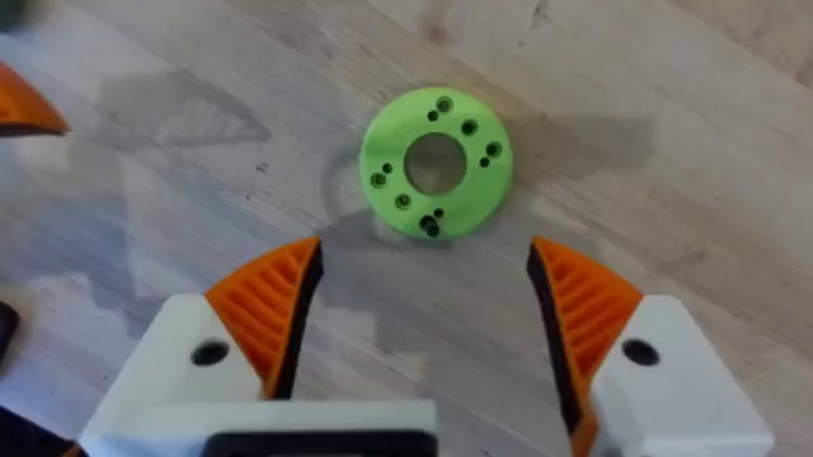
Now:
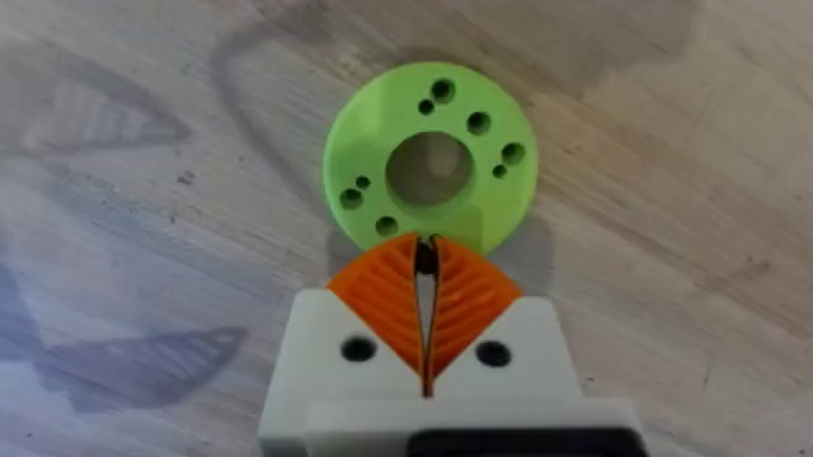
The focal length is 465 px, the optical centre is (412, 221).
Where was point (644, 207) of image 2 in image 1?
[598, 201]
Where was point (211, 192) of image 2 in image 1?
[278, 178]
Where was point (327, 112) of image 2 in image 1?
[365, 122]
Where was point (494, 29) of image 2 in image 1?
[482, 70]
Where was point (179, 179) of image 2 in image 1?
[257, 168]
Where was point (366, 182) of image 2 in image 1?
[389, 167]
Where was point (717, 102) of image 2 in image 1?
[644, 123]
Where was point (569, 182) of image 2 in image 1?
[540, 179]
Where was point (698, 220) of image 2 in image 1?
[641, 213]
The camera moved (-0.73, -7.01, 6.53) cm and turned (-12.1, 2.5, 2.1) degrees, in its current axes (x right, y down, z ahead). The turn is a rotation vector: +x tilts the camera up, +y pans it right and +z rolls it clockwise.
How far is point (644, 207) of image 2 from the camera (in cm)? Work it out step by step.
Match in image 1: (598, 201)
Lens distortion: small
With the camera's turn undone = (598, 201) rotated by (12.1, -2.5, -2.1) degrees = (578, 95)
Parallax in y = 95 − 207 = -112 px
Pixels from centre = 95 − 221 = -126 px
Depth = (focal length × move down − pixels from centre × move ahead) ÷ parallax = (465 × (-7.01) − (-126) × 6.53) ÷ (-112) = (-3259.65 − (-822.78)) ÷ (-112) = -2436.87 ÷ (-112) = 21.8 cm
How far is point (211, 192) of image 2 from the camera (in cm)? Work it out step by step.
Match in image 1: (278, 178)
Lens distortion: small
With the camera's turn undone = (278, 178) rotated by (12.1, -2.5, -2.1) degrees = (246, 80)
Parallax in y = 80 − 192 = -112 px
Pixels from centre = 80 − 221 = -141 px
Depth = (focal length × move down − pixels from centre × move ahead) ÷ parallax = (465 × (-7.01) − (-141) × 6.53) ÷ (-112) = (-3259.65 − (-920.73)) ÷ (-112) = -2338.92 ÷ (-112) = 20.9 cm
